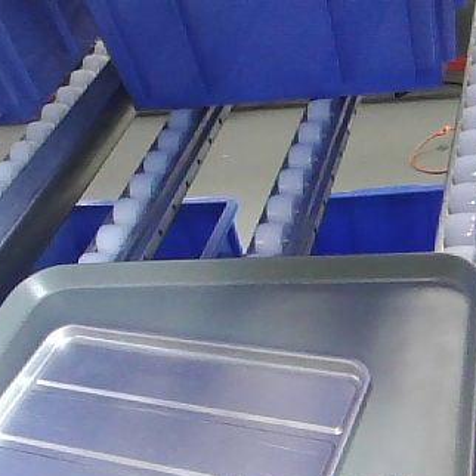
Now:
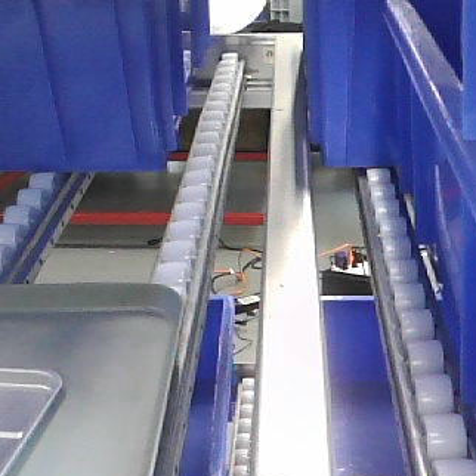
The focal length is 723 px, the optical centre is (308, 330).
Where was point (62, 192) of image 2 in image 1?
[340, 119]
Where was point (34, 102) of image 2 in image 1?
[311, 30]
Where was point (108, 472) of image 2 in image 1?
out of view
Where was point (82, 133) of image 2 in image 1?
[358, 57]
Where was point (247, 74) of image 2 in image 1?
out of view
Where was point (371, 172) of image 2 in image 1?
out of view
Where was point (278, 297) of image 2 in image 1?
out of view
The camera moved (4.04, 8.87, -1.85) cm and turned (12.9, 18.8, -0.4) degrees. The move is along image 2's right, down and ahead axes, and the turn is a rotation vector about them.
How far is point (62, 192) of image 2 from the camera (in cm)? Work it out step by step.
Match in image 1: (340, 119)
Lens distortion: small
Corrected for the turn = (340, 119) rotated by (-12.9, -18.8, 0.4) degrees = (101, 283)
Parallax in y = 283 - 192 = 91 px
Pixels from centre = 283 - 330 = -47 px
Depth = (focal length * move down - pixels from centre * move ahead) / parallax = (723 * 8.87 - (-47) * (-1.85)) / 91 = (6413.01 - 86.95) / 91 = 6326.06 / 91 = 69.5 cm
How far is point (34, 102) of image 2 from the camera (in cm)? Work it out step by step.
Match in image 1: (311, 30)
Lens distortion: small
Corrected for the turn = (311, 30) rotated by (-12.9, -18.8, 0.4) degrees = (74, 197)
Parallax in y = 197 - 102 = 95 px
Pixels from centre = 197 - 330 = -133 px
Depth = (focal length * move down - pixels from centre * move ahead) / parallax = (723 * 8.87 - (-133) * (-1.85)) / 95 = (6413.01 - 246.05) / 95 = 6166.96 / 95 = 64.9 cm
